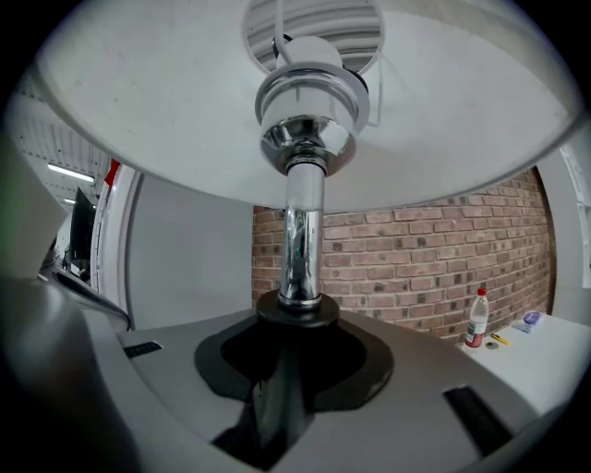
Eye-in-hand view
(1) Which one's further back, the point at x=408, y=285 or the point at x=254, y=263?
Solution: point at x=254, y=263
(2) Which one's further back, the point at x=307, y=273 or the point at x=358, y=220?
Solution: point at x=358, y=220
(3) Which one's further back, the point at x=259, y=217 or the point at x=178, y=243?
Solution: point at x=259, y=217
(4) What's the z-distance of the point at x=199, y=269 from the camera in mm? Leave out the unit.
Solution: 379
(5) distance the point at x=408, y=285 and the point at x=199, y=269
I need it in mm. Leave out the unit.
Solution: 768
